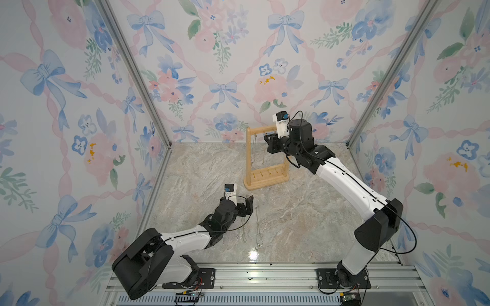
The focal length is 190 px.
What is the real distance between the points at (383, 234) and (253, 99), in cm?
82.8
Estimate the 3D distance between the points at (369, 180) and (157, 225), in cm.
114.9
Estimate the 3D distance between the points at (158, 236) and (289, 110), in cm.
90.3
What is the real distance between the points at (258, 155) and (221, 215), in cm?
60.1
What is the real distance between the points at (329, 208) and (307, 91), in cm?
61.2
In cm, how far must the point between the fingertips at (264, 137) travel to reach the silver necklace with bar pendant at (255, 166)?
35.7
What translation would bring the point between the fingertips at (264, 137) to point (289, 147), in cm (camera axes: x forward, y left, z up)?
-13.4, -7.1, -5.2
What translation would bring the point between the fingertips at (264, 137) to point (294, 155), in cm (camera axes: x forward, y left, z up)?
-14.0, -8.6, -7.9
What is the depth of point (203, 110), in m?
1.079
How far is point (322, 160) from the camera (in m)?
0.546
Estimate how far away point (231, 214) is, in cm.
66.3
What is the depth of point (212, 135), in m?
1.221
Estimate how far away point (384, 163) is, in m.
0.965
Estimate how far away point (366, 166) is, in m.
1.105
